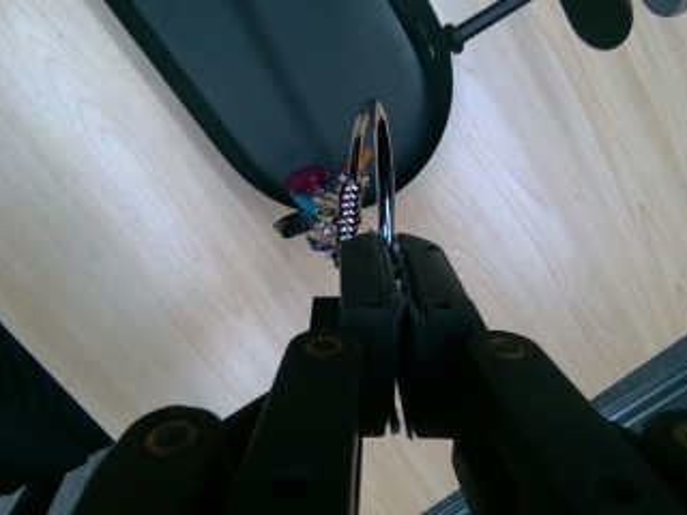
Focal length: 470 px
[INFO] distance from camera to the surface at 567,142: 33.4 centimeters.
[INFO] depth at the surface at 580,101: 32.9 centimeters.
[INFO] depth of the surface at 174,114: 30.2 centimeters.
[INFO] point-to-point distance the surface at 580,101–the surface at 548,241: 10.2 centimeters.
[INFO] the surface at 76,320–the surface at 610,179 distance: 40.0 centimeters.
